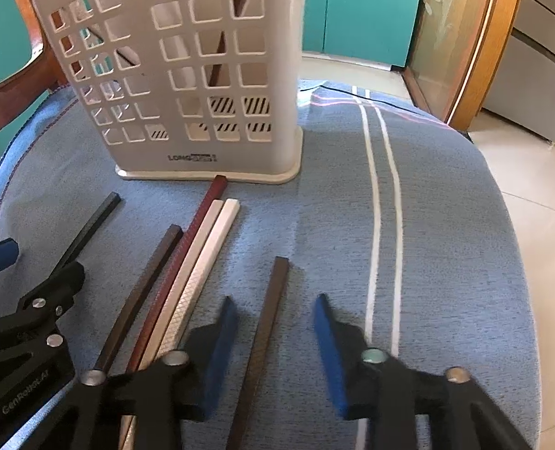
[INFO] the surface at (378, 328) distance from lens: 12 centimeters
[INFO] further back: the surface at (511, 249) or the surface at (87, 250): the surface at (87, 250)
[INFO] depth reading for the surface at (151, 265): 14 centimeters
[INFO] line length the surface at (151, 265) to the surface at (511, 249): 21 centimeters
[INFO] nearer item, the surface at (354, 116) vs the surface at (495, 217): the surface at (495, 217)
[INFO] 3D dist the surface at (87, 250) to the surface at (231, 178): 10 centimeters
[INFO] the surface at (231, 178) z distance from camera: 17 centimeters
